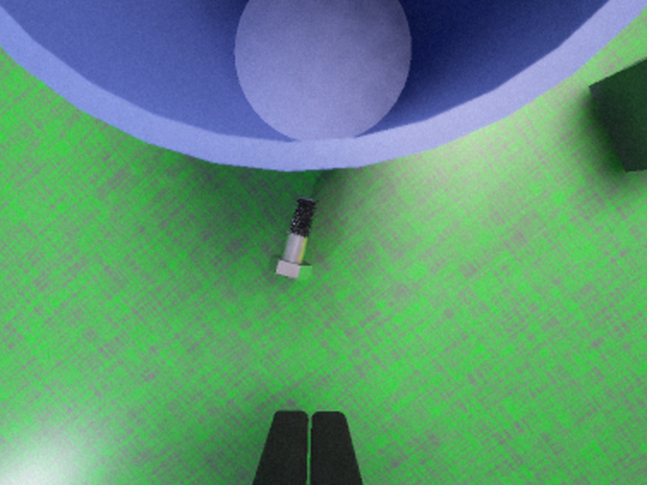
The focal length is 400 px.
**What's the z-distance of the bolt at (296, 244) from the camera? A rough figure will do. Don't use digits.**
thirteen centimetres

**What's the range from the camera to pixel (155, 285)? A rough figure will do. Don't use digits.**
fourteen centimetres

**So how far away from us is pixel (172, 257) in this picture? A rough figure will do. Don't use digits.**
fourteen centimetres

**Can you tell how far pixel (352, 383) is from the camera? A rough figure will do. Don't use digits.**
fifteen centimetres

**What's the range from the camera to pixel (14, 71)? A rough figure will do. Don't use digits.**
fourteen centimetres

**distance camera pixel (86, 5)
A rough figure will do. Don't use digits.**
six centimetres

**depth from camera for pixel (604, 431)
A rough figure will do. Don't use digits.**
fourteen centimetres

